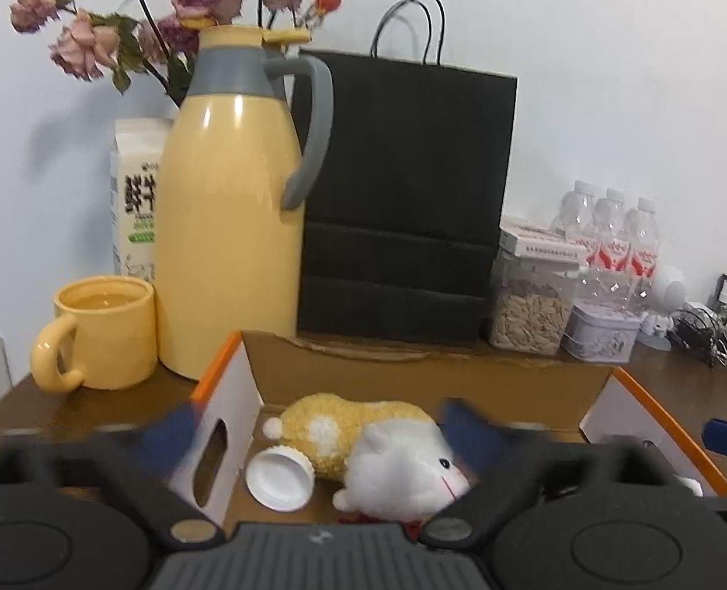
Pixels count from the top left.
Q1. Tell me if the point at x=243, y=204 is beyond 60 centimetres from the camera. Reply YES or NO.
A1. NO

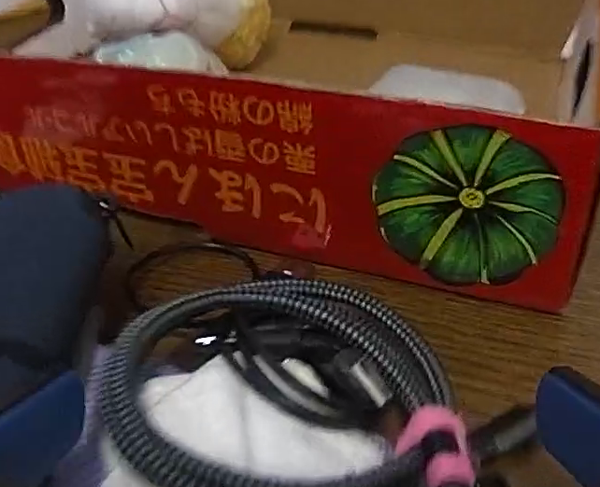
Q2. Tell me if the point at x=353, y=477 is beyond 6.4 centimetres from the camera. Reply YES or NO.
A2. YES

